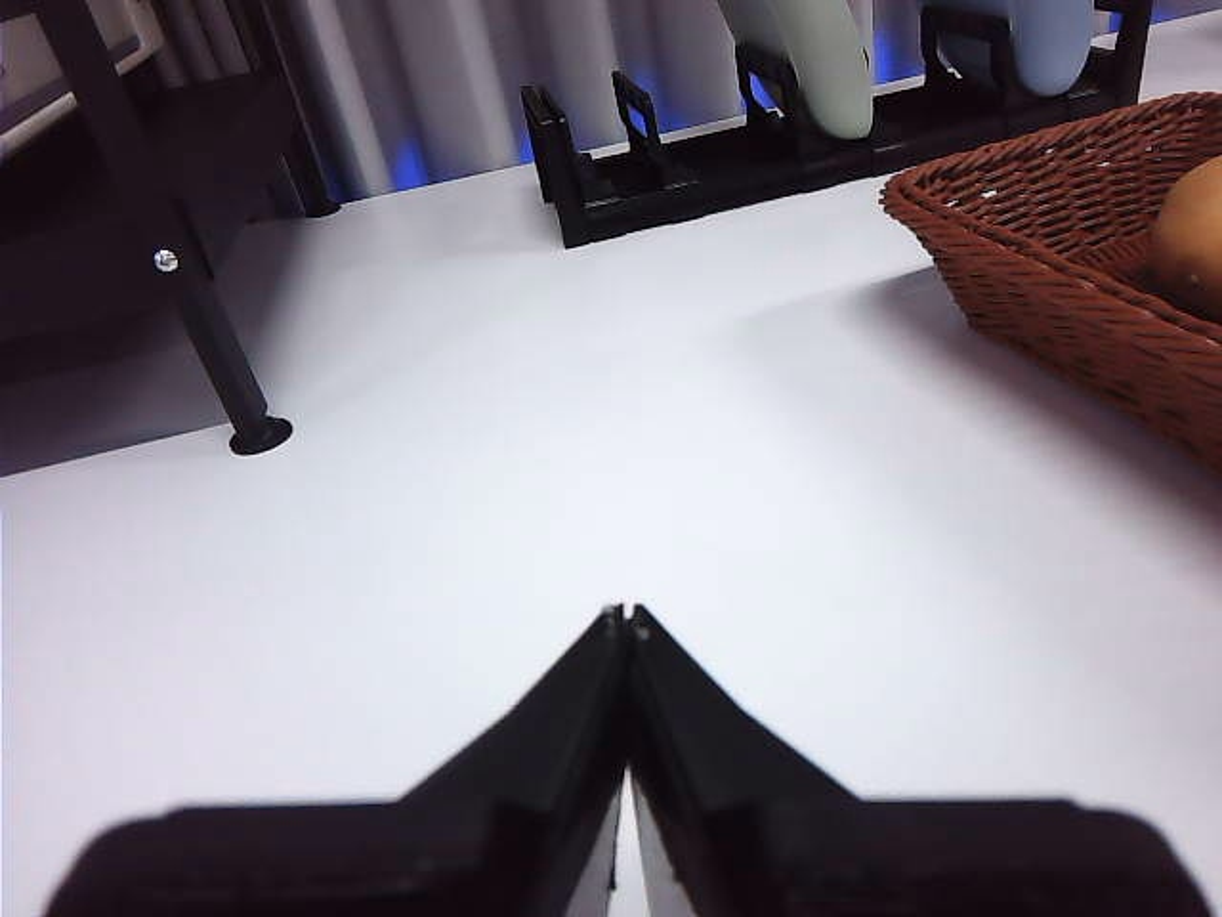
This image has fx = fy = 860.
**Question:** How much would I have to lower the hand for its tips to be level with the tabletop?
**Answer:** The tips are 107 millimeters up.

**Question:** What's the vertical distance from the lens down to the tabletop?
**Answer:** The camera is at 203 millimeters.

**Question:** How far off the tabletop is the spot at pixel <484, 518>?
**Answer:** Its height is 0 millimeters.

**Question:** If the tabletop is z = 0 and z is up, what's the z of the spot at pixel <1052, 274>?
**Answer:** It's 65 millimeters up.

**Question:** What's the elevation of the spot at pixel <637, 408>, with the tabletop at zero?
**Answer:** It's 0 millimeters up.

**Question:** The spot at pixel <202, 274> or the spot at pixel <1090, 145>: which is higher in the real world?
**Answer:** It's the spot at pixel <202, 274>.

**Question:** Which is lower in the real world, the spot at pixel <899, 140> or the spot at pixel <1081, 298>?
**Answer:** The spot at pixel <899, 140> is lower.

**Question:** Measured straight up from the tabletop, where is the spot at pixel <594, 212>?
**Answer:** It's 18 millimeters up.

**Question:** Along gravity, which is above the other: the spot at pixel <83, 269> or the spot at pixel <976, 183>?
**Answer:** It's the spot at pixel <83, 269>.

